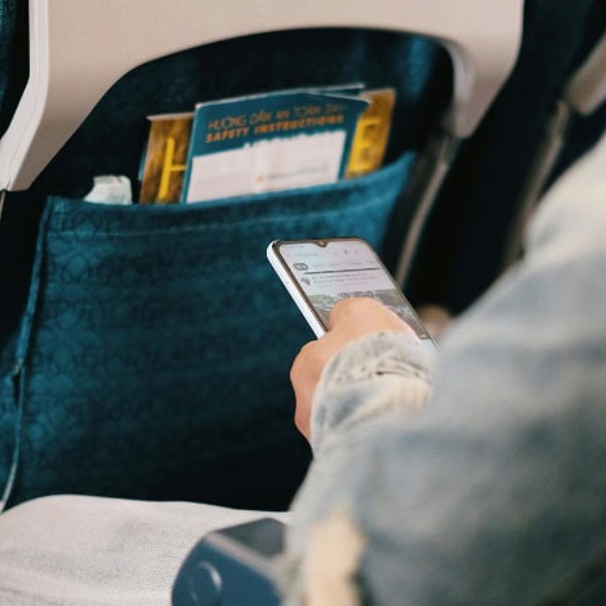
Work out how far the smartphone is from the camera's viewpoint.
It's roughly 106.8 centimetres from the lens.
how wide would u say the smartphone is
Somewhere near 6.8 centimetres.
